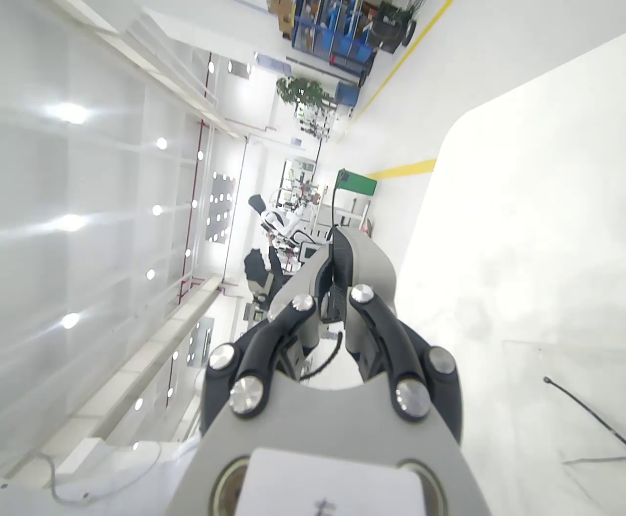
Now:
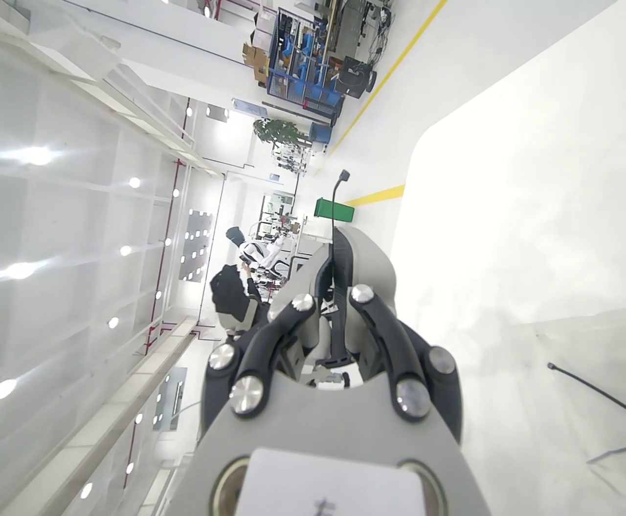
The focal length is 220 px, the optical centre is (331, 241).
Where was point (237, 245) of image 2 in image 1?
[259, 213]
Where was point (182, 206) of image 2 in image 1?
[206, 169]
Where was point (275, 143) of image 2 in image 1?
[298, 105]
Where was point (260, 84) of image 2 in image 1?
[284, 35]
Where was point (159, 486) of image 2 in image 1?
[192, 410]
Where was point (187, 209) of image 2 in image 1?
[211, 172]
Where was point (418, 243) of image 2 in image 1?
[439, 238]
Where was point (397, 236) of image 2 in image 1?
[418, 227]
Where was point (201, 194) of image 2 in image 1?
[224, 158]
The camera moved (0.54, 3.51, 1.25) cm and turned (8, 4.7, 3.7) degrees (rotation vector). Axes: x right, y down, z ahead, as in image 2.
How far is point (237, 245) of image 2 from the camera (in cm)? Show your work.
Same point in image 1: (259, 213)
Lens distortion: small
Corrected for the turn = (259, 213) rotated by (-8, -4.7, -3.7) degrees = (238, 249)
Shift in y = 249 - 245 = 4 px, too small to triangulate
Depth ≈ 277.9 cm
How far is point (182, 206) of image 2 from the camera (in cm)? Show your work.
Same point in image 1: (206, 169)
Lens distortion: small
Corrected for the turn = (206, 169) rotated by (-8, -4.7, -3.7) degrees = (182, 208)
Shift in y = 208 - 206 = 2 px, too small to triangulate
Depth ≈ 637.9 cm
